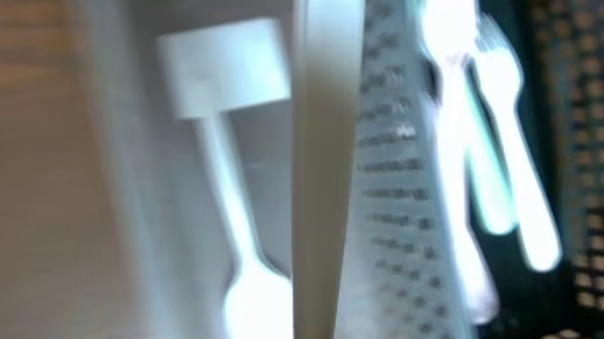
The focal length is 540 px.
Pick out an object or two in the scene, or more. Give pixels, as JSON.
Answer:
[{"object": "white mesh basket", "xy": [410, 203]}, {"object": "white plastic spoon", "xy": [321, 153]}]

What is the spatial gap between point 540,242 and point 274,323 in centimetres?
16.8

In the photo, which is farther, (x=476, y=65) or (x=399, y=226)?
(x=476, y=65)

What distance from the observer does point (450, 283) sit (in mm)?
223

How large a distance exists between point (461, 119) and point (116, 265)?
209 mm

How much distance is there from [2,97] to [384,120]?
19.1 centimetres

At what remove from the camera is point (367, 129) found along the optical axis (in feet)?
0.904

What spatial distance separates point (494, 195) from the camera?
31.9 cm

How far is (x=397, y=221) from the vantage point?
260 millimetres

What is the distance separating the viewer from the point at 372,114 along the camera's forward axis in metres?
0.267

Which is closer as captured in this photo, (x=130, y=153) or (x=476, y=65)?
(x=130, y=153)

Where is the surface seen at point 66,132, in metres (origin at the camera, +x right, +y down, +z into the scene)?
(-0.121, -0.019, 0.276)

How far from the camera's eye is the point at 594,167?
29.4 cm

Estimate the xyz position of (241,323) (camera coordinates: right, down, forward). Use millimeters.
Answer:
(-34, 85, 290)

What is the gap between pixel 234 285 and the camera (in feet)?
0.951

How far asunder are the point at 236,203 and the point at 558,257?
200 mm

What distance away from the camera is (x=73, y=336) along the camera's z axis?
274mm

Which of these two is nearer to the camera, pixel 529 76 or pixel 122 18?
pixel 122 18
